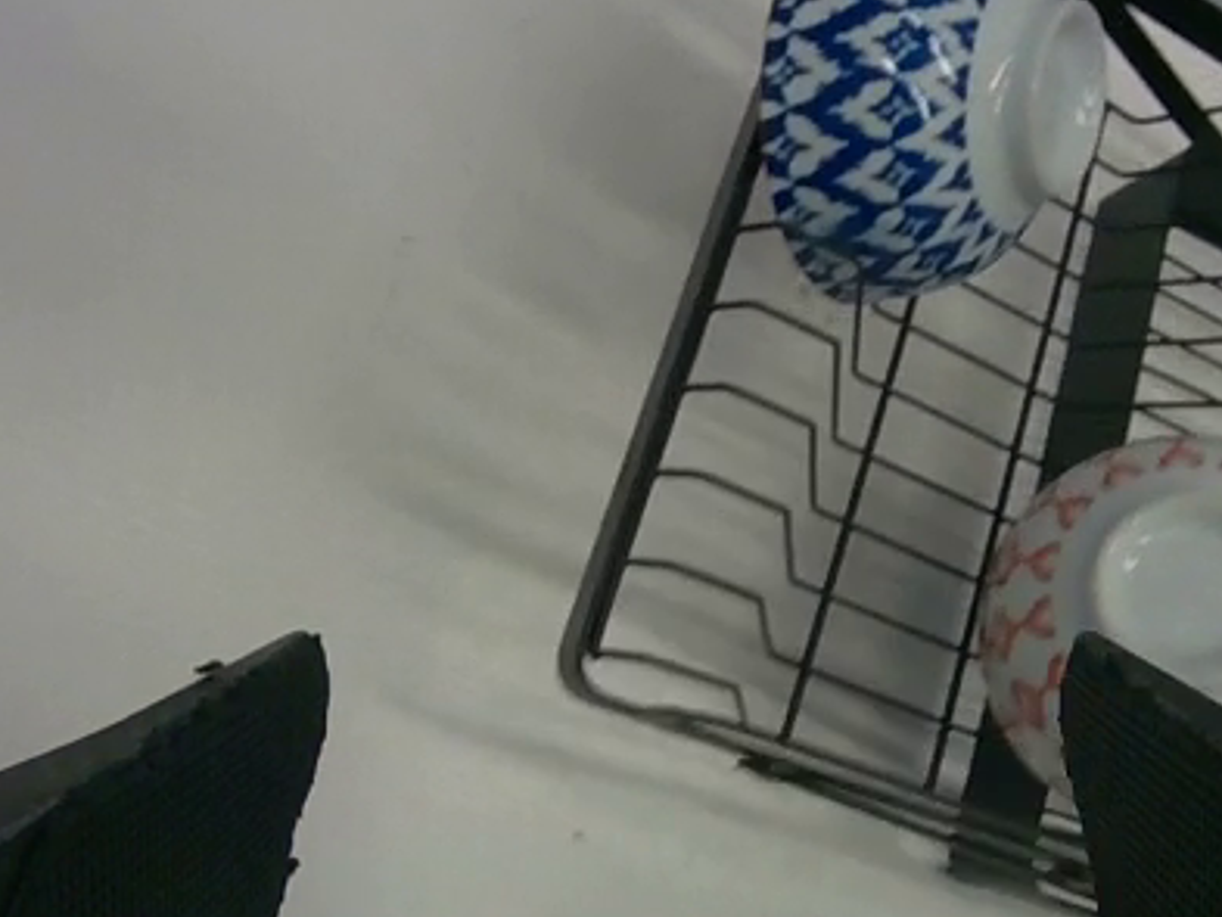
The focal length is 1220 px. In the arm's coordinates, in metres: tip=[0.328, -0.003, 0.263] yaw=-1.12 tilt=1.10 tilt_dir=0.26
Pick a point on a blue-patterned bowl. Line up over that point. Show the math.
Blue-patterned bowl: pixel (934, 60)
Going straight down, the gripper lands at: (412, 759)
Error right in the image ~ 0.087 m
Error up in the image ~ 0.158 m
Image right, in the arm's axes = (cos(yaw), sin(yaw)) = (cos(-1.12), sin(-1.12)) = (0.436, -0.900)
Image up, in the arm's axes = (-sin(yaw), cos(yaw)) = (0.900, 0.436)
Move = error right * image right + error up * image up = 0.087 * (0.436, -0.900) + 0.158 * (0.900, 0.436) = (0.180, -0.009) m
Goal = tip + move = (0.328, -0.003) + (0.180, -0.009) = (0.508, -0.012) m
Distance to move = sqrt(0.180**2 + (-0.009)**2) = 0.180 m
Lined up before moving (within 0.02 m)? 0.180 >= 0.02, so no
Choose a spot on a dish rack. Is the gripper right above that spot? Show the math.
Dish rack: pixel (831, 464)
Going straight down, the gripper lands at: (412, 759)
Error right in the image ~ 0.141 m
Error up in the image ~ 0.108 m
Image right, in the arm's axes = (cos(yaw), sin(yaw)) = (cos(-1.12), sin(-1.12)) = (0.436, -0.900)
Image up, in the arm's axes = (-sin(yaw), cos(yaw)) = (0.900, 0.436)
Move = error right * image right + error up * image up = 0.141 * (0.436, -0.900) + 0.108 * (0.900, 0.436) = (0.159, -0.080) m
Goal = tip + move = (0.328, -0.003) + (0.159, -0.080) = (0.487, -0.083) m
Distance to move = sqrt(0.159**2 + (-0.080)**2) = 0.178 m
Lined up (within 0.02 m)? 0.178 >= 0.02, so no
